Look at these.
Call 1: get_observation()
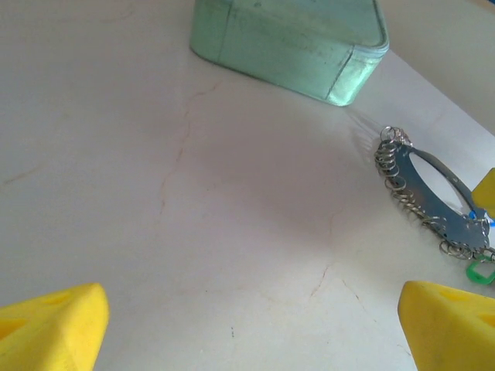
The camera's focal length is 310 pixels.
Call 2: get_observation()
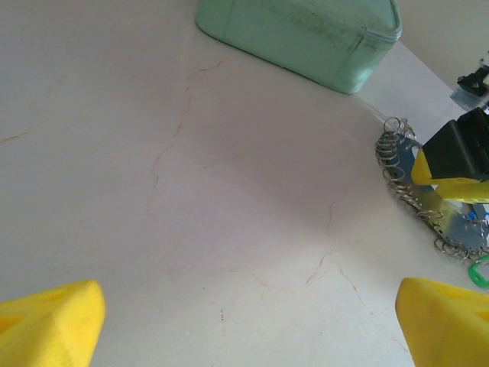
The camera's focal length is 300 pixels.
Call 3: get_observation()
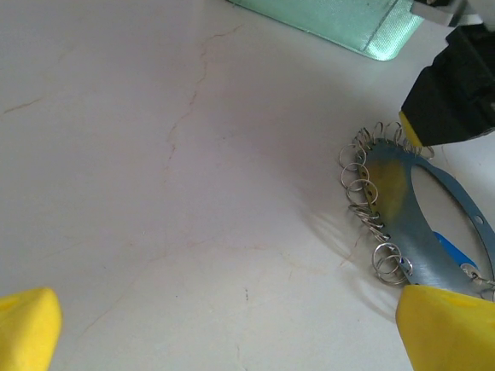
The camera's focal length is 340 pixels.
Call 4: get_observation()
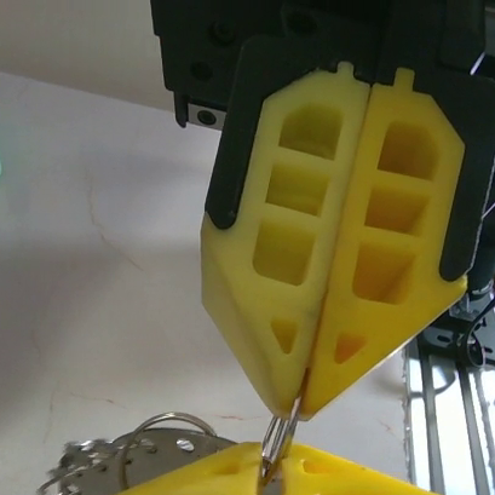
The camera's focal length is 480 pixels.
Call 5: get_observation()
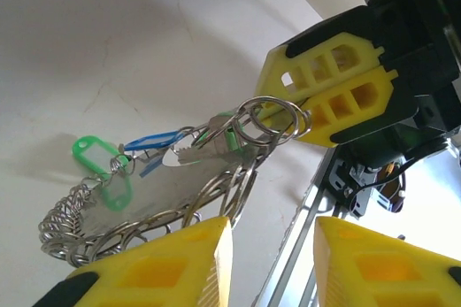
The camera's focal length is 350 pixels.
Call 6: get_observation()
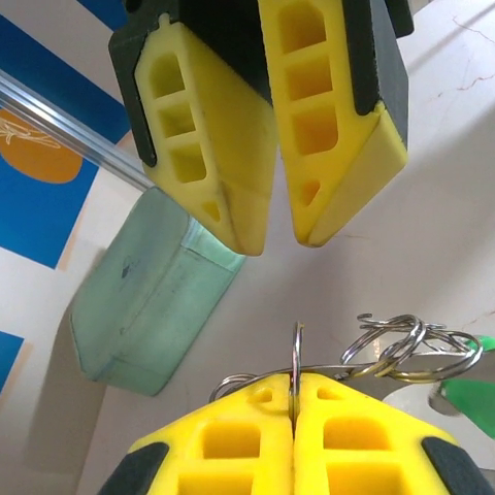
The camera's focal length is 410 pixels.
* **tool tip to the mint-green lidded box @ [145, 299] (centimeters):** 42.3
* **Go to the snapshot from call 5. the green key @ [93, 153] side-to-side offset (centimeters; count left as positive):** 14.1
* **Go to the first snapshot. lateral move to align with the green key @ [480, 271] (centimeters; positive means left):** -24.3
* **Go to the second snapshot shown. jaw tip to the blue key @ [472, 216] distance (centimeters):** 36.1
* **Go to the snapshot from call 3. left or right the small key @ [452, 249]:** right
